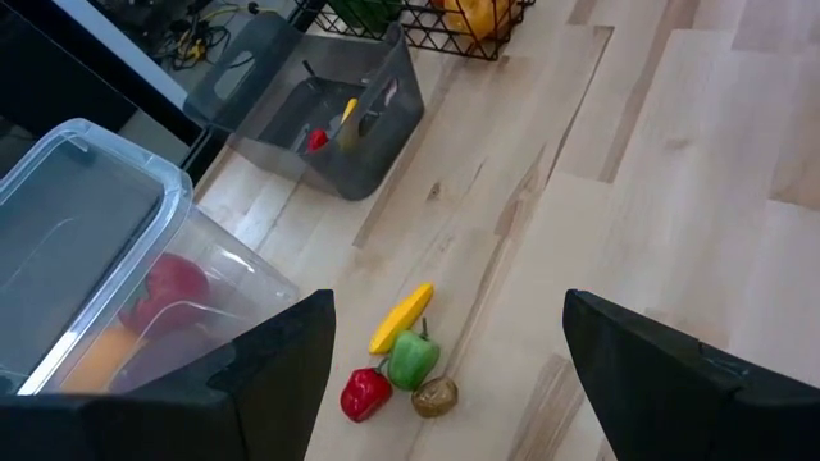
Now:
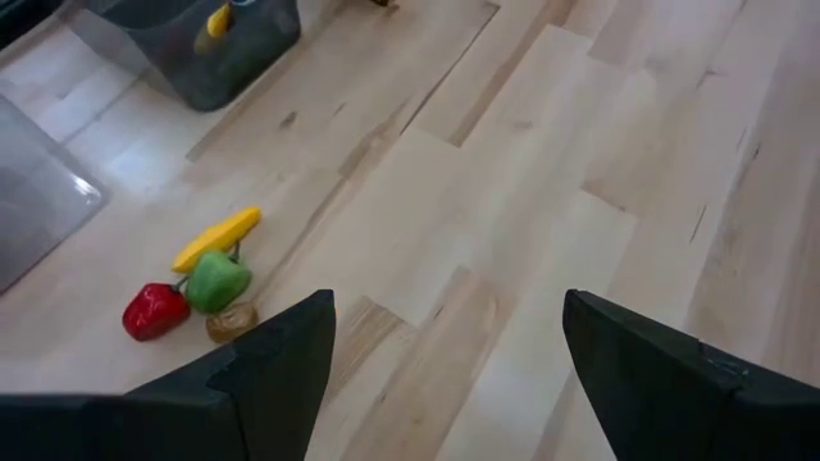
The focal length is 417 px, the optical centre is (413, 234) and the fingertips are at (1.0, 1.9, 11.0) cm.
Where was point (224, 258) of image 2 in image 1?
[416, 337]
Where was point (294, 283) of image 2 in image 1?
[480, 351]
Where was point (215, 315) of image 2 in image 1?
[419, 392]
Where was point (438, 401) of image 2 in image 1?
out of view
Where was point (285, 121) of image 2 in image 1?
[431, 193]
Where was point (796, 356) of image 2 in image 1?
out of view
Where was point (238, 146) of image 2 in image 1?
[396, 225]
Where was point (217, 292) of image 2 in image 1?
[417, 371]
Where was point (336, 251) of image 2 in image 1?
[514, 312]
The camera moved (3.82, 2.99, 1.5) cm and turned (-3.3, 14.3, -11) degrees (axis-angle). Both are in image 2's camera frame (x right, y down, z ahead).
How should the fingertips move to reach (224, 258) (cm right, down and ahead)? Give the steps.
Same point in image 1: (416, 337)
Lens distortion: small
Without the rotation = (416, 337) rotated by (3.3, -14.3, 11) degrees = (293, 304)
Shift in x = 293 - 224 = 69 px
Pixels from centre = 293 - 413 = -120 px
Depth = (focal length * move right - pixels from centre * move ahead) / shift = (417 * 3.82 - (-120) * 1.5) / 69 = (1592.94 - (-180)) / 69 = 1772.94 / 69 = 25.7 cm
Right of the camera: about -11.8 cm
Down from the camera: about 1.5 cm
From the fingertips = (right, down, depth) - fingertips = (-11.8, 1.5, 25.7) - (1.0, 1.9, 11.0) = (-12.8, -0.4, 14.7) cm
Would closing now pinch that exact spot? no
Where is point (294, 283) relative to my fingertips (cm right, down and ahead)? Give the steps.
Same point in image 1: (480, 351)
Lens distortion: small
Without the rotation = (480, 351) rotated by (3.3, -14.3, 11) degrees = (355, 326)
Shift in x = 355 - 294 = 61 px
Pixels from centre = 355 - 413 = -58 px
Depth = (focal length * move right - pixels from centre * move ahead) / shift = (417 * 3.82 - (-58) * 1.5) / 61 = (1592.94 - (-87)) / 61 = 1679.94 / 61 = 27.5 cm
Right of the camera = (x - centre x) * depth / focal length = (294 - 413) * 27.5 / 417 = -7.8 cm
Down from the camera = (y - centre y) * depth / focal length = (283 - 234) * 27.5 / 417 = 3.2 cm
From the fingertips = (right, down, depth) - fingertips = (-7.8, 3.2, 27.5) - (1.0, 1.9, 11.0) = (-8.8, 1.3, 16.5) cm
Would closing now pinch that exact spot? no
